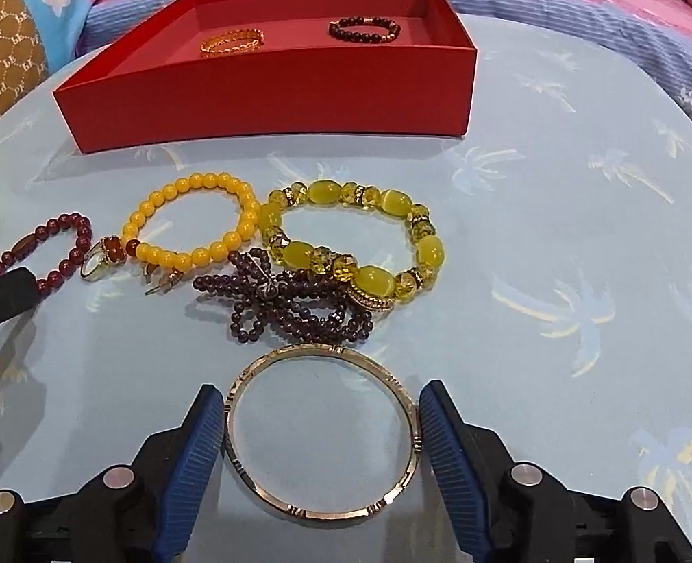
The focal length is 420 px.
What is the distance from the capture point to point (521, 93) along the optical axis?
246 millimetres

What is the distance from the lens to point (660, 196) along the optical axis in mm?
181

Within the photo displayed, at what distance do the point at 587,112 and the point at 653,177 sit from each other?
0.069 m

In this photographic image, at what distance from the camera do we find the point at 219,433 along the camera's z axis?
0.111 m

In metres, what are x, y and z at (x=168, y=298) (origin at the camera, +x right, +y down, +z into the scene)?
(-0.068, 0.006, 0.154)

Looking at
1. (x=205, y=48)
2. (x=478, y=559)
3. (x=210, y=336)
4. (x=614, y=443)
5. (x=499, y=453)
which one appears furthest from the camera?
(x=205, y=48)

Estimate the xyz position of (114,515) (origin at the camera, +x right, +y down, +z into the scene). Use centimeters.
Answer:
(-4.2, 4.2, 6.0)

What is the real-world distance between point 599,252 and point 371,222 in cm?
10.0

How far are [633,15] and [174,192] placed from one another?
57.5cm

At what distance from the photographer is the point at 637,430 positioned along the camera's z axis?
0.110 meters

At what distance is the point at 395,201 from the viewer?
0.173m

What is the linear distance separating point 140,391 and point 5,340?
8.3 centimetres

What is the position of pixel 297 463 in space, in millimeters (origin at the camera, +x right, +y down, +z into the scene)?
(-14, 53, 115)

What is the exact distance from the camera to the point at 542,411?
0.392ft

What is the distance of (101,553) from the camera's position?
0.166ft

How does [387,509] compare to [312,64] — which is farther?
[312,64]

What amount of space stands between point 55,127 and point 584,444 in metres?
0.387

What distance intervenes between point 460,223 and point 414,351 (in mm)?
63

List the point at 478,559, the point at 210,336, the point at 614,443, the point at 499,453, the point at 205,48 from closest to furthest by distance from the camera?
the point at 478,559
the point at 499,453
the point at 614,443
the point at 210,336
the point at 205,48

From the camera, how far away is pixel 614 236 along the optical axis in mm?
164

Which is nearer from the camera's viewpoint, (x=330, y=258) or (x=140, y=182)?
(x=330, y=258)

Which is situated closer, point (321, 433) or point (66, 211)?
point (321, 433)

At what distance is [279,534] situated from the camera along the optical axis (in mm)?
101
